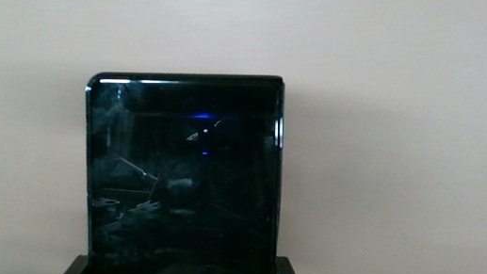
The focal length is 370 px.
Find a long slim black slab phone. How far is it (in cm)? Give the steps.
Position in the image: (185, 147)
Edge pixels: (89, 213), (277, 213)
Size in the image = 277 − 89 = 188 px
Physical size ≈ 6.8 cm
Distance from the camera = focal length × physical size ÷ size in the image = 370 × 6.8 ÷ 188 = 13.4 cm
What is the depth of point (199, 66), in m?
0.199
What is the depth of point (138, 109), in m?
0.127
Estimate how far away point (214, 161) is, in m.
0.128
